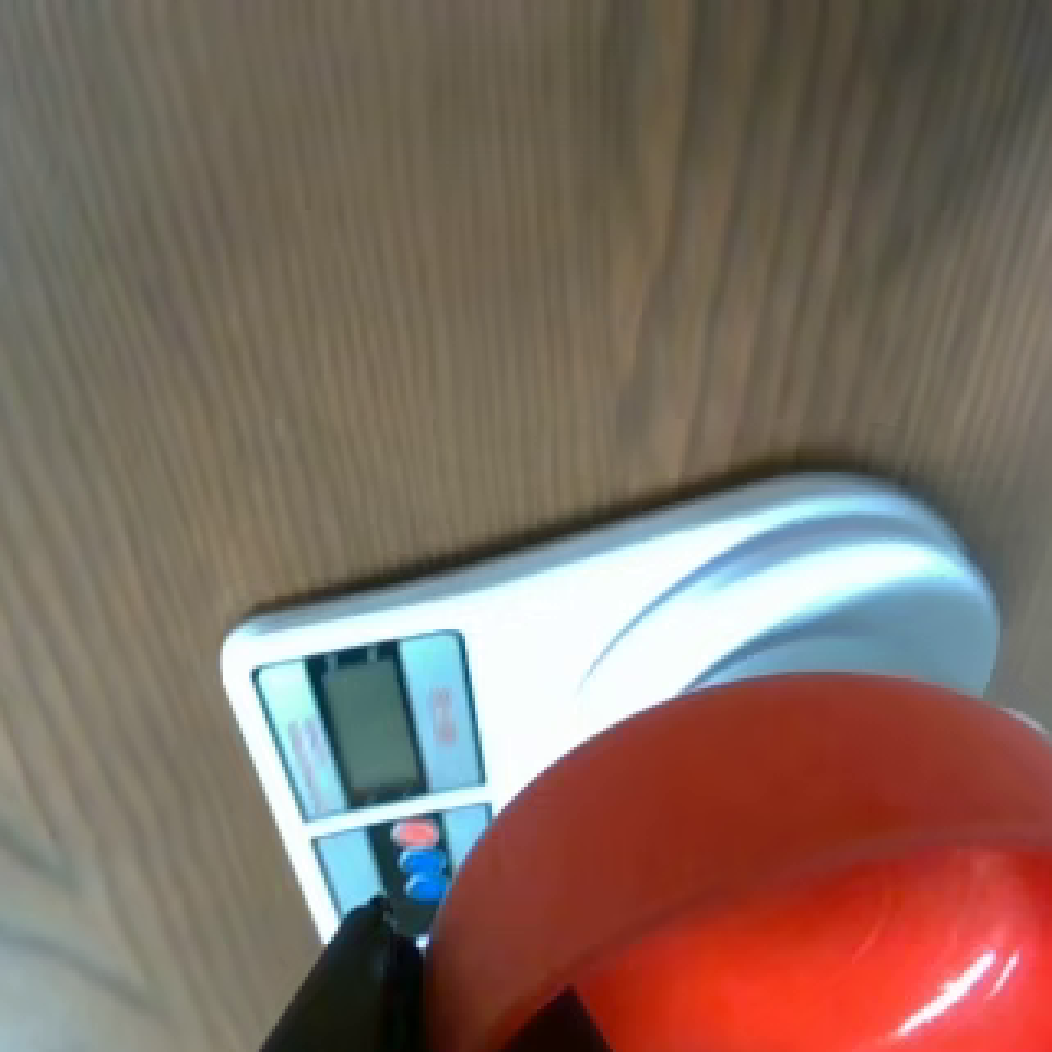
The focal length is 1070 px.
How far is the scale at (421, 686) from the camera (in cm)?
30.0
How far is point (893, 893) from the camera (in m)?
0.100
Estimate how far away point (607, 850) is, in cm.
7.7
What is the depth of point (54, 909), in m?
0.325
